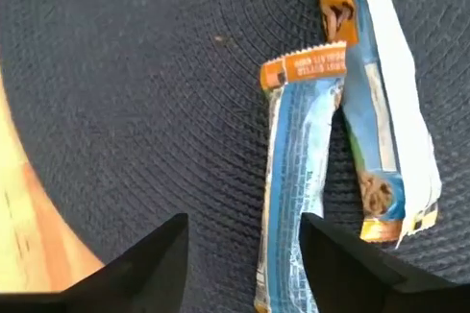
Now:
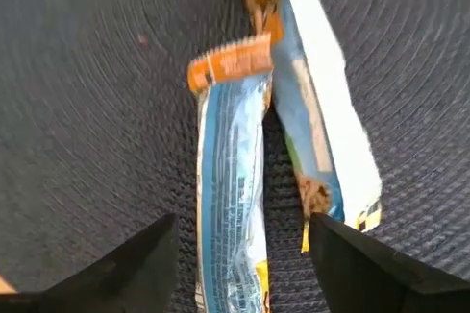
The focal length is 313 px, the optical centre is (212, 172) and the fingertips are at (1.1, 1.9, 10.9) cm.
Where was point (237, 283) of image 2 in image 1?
[300, 266]
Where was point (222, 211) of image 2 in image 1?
[290, 200]
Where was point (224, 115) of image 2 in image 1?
[296, 113]
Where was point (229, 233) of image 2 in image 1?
[295, 220]
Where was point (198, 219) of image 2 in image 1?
[265, 206]
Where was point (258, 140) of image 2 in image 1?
[327, 138]
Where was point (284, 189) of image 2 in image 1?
[342, 185]
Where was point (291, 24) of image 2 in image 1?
[367, 30]
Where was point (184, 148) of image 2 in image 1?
[250, 140]
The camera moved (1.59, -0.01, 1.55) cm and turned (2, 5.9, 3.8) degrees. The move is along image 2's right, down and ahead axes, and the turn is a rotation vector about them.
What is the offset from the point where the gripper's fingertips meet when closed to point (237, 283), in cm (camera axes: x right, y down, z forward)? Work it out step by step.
Same point in image 1: (300, 266)
Lens distortion: small
Corrected for the turn = (300, 266) rotated by (-2, -5.9, -3.8) degrees = (273, 271)
Disparity in x = 273 − 237 = 36 px
Pixels from centre = 273 − 212 = 61 px
Depth = (focal length × move right − pixels from centre × move ahead) / disparity = (313 × 1.59 − 61 × 1.55) / 36 = (497.67 − 94.55) / 36 = 403.12 / 36 = 11.2 cm
Right of the camera = (x − centre x) × depth / focal length = (237 − 212) × 11.2 / 313 = 0.9 cm
Down from the camera = (y − centre y) × depth / focal length = (283 − 172) × 11.2 / 313 = 4.0 cm
From the fingertips = (right, down, depth) − fingertips = (0.9, 4.0, 11.2) − (1.1, 1.9, 10.9) = (-0.2, 2.1, 0.3) cm
Would the fingertips close on that exact spot? no
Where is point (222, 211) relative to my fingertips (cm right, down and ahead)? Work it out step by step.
Same point in image 1: (290, 200)
Lens distortion: small
Corrected for the turn = (290, 200) rotated by (-2, -5.9, -3.8) degrees = (259, 206)
Disparity in x = 259 − 222 = 37 px
Pixels from centre = 259 − 212 = 47 px
Depth = (focal length × move right − pixels from centre × move ahead) / disparity = (313 × 1.59 − 47 × 1.55) / 37 = (497.67 − 72.85) / 37 = 424.82 / 37 = 11.5 cm
Right of the camera = (x − centre x) × depth / focal length = (222 − 212) × 11.5 / 313 = 0.4 cm
Down from the camera = (y − centre y) × depth / focal length = (211 − 172) × 11.5 / 313 = 1.4 cm
From the fingertips = (right, down, depth) − fingertips = (0.4, 1.4, 11.5) − (1.1, 1.9, 10.9) = (-0.7, -0.5, 0.6) cm
Would the fingertips close on that exact spot? maybe
